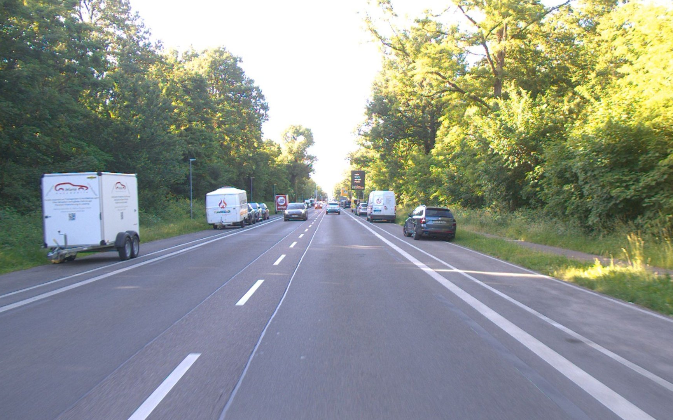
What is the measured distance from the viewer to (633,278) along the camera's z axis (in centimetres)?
1233

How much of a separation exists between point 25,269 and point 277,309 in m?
10.1

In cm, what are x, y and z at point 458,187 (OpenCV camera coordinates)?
(964, -172, 4929)

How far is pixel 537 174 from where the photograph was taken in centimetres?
3189

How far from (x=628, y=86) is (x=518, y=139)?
11487 millimetres

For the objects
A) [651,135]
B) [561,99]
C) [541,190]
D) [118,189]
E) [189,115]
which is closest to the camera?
[118,189]

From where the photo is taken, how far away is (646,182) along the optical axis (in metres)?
20.6

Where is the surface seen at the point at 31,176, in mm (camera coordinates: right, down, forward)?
(-15058, -1609, 31380)

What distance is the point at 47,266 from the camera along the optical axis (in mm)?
16944

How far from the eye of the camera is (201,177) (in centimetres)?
7441

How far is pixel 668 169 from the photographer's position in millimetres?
19445

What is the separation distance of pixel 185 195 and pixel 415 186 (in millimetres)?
25365

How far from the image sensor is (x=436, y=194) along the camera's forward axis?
2339 inches

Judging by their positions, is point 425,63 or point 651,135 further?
point 425,63

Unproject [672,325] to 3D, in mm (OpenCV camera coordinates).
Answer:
(4394, 1444, 8146)

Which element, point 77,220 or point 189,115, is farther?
point 189,115

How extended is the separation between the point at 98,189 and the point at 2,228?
5858mm

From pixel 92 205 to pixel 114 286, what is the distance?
5.41m

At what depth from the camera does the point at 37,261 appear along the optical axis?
17374 mm

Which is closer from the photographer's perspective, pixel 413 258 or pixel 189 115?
pixel 413 258

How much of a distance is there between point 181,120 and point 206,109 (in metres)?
9.93

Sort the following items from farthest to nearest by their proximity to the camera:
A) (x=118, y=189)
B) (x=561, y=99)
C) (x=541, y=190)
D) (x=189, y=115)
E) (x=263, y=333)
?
(x=189, y=115) → (x=561, y=99) → (x=541, y=190) → (x=118, y=189) → (x=263, y=333)

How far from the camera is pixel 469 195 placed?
46.9m
